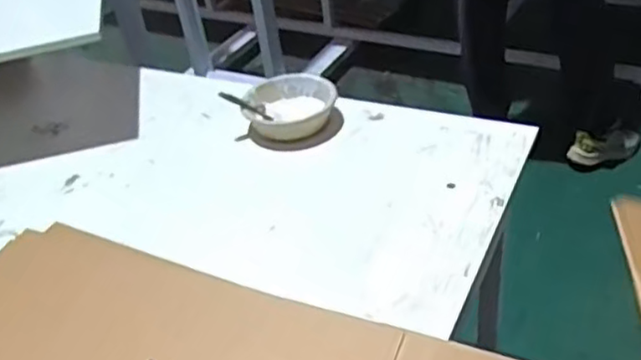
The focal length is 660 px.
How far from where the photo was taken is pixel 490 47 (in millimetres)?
2192

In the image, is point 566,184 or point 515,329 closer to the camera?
point 515,329

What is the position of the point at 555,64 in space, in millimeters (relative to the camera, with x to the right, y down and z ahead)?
(783, -387, 2211)

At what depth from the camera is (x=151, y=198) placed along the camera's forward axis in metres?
1.268

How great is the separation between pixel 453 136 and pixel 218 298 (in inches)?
23.86

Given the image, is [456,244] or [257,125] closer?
[456,244]

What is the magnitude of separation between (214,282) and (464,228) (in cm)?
41.2

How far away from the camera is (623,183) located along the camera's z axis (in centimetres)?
212.8

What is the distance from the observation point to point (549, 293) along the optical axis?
1.836 meters

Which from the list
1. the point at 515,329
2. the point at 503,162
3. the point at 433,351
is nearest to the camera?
the point at 433,351

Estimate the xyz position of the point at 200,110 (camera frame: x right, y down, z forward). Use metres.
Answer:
(-0.271, -0.157, 1.493)

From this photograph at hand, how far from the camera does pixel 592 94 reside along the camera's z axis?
85.08 inches

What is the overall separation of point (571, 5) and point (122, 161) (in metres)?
1.447

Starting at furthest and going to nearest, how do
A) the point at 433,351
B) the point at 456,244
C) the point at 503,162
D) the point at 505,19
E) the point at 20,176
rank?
the point at 505,19
the point at 20,176
the point at 503,162
the point at 456,244
the point at 433,351

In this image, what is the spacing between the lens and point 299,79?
149.4 centimetres

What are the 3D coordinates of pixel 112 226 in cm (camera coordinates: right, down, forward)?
(-38.8, 8.7, 123.7)

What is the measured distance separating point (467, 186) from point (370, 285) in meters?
0.282

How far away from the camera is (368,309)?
95.3 centimetres

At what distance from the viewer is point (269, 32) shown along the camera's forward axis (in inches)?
106.42

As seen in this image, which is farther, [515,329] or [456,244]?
[515,329]

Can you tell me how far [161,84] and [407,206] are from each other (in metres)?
0.724

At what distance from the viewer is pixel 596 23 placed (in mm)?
2017

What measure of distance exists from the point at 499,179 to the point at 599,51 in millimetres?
1146
